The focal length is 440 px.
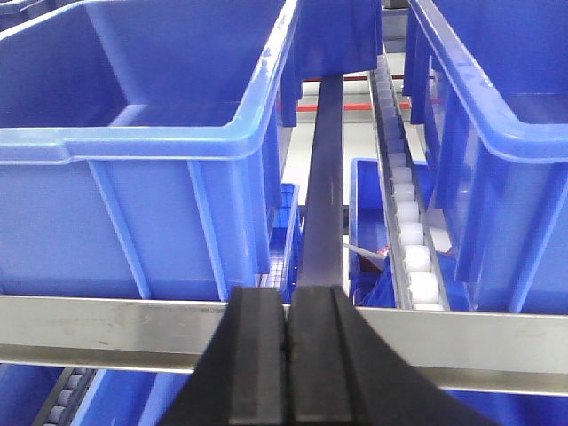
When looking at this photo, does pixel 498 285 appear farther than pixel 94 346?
No

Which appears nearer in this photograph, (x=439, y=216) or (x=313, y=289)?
(x=313, y=289)

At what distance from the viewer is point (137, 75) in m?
0.721

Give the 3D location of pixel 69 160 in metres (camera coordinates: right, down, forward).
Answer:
(-0.135, -0.025, 0.280)

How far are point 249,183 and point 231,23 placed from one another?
16.50 inches

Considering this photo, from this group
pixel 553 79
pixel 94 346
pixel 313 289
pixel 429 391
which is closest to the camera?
pixel 429 391

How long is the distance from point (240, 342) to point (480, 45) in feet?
2.187

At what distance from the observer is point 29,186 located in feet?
1.014

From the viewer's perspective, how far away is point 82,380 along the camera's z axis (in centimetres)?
96.6

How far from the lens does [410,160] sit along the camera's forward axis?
0.546 m

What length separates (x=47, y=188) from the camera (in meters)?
0.309

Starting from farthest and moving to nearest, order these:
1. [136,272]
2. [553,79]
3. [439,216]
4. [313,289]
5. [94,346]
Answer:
1. [553,79]
2. [439,216]
3. [94,346]
4. [136,272]
5. [313,289]

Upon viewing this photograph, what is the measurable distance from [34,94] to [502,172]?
0.547 meters

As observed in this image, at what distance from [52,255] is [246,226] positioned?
0.159 m

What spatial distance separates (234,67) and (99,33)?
215mm

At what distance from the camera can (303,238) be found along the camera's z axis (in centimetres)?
40.6

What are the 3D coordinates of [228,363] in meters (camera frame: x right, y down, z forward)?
(-0.011, 0.032, 0.085)

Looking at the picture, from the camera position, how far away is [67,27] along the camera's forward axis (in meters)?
0.626

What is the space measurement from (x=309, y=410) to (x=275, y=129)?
1.110ft

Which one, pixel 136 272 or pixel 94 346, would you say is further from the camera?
pixel 94 346

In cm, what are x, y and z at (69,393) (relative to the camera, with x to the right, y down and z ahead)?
(-45.4, 41.4, 94.5)

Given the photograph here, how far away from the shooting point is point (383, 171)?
54.9 centimetres

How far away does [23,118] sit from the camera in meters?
0.540
